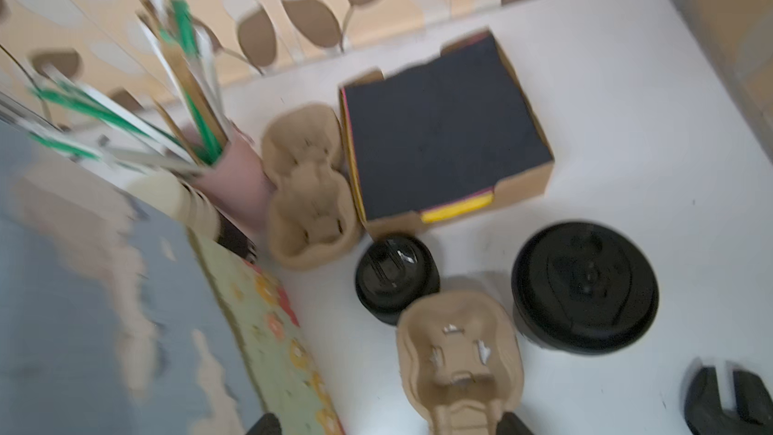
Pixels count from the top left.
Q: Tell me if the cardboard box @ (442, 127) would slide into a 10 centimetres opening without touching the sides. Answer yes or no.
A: no
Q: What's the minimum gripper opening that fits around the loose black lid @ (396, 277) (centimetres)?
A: approx. 8.8 centimetres
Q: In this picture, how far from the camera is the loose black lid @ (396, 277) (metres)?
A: approx. 0.319 metres
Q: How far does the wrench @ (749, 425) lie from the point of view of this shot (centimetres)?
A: approx. 23.8 centimetres
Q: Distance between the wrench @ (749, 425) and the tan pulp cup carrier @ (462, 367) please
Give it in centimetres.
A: approx. 21.5 centimetres
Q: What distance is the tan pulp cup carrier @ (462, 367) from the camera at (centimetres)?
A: approx. 31.7 centimetres
